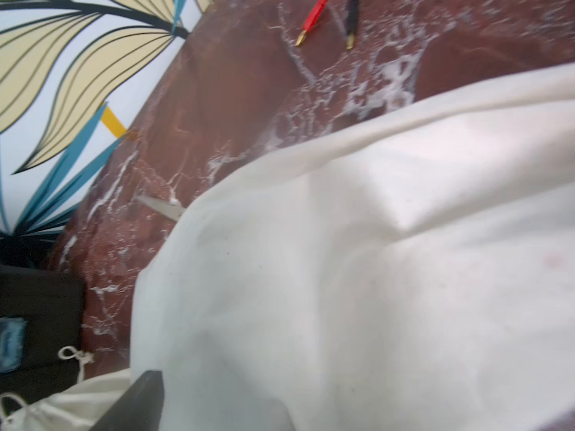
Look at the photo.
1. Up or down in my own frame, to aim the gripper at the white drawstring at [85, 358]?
Down.
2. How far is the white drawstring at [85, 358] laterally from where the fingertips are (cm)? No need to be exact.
20 cm left.
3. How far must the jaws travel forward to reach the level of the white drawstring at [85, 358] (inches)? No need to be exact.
6 in.
